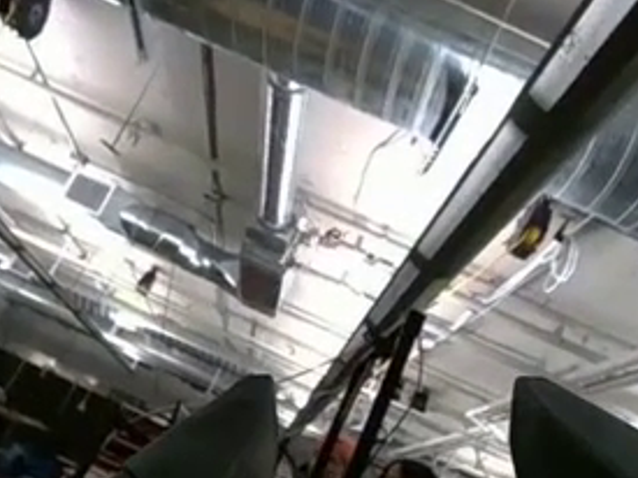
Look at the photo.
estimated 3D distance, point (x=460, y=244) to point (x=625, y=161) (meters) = 0.6
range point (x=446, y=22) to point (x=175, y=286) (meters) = 4.0
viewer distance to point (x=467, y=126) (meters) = 2.7
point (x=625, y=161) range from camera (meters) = 2.6
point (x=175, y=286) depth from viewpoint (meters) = 6.0
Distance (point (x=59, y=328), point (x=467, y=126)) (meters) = 4.2
